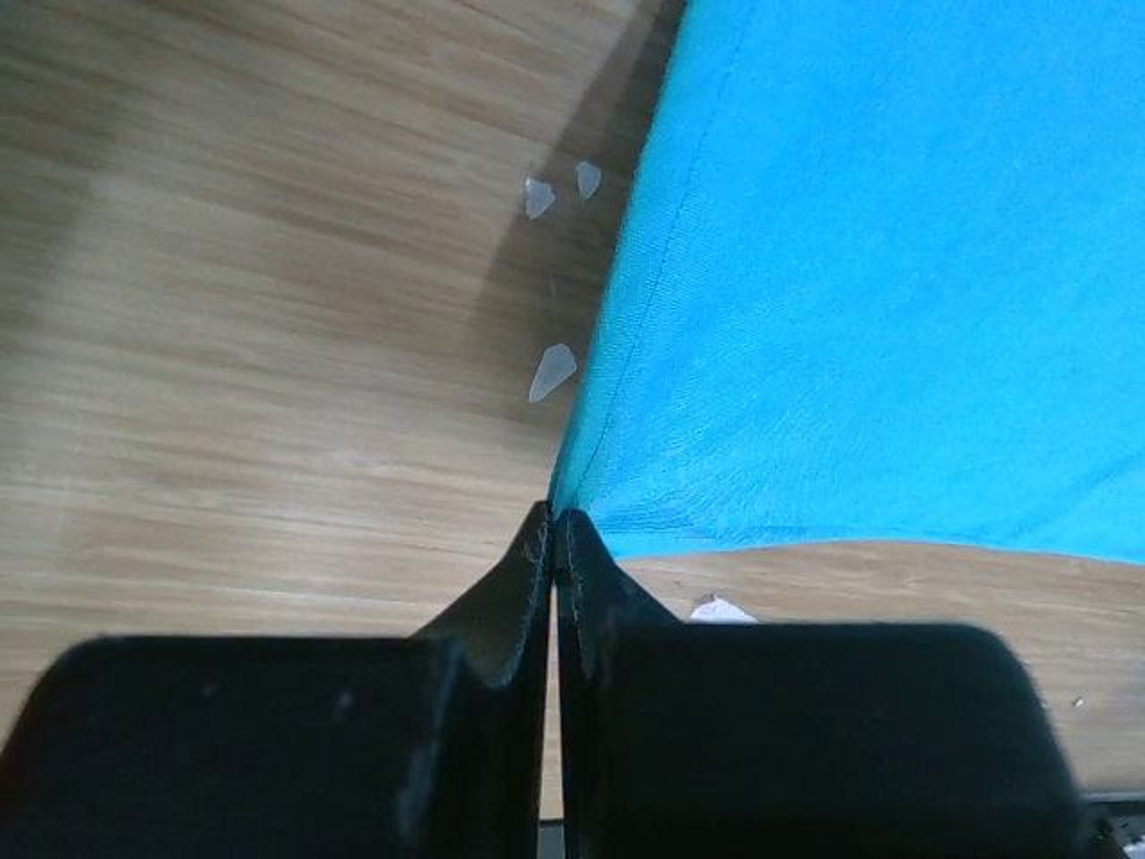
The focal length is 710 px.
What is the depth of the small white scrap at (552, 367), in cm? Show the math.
Actual size ~ 1.3 cm
Edge pixels: (529, 386), (572, 351)
Size in the image = sqrt((572 - 529)**2 + (386 - 351)**2) = 55 px
Distance = focal length * actual size / size in the image = 710 * 1.3 / 55 = 16.8 cm
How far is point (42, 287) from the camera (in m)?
0.128
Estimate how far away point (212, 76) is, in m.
0.114
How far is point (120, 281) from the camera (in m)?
0.130
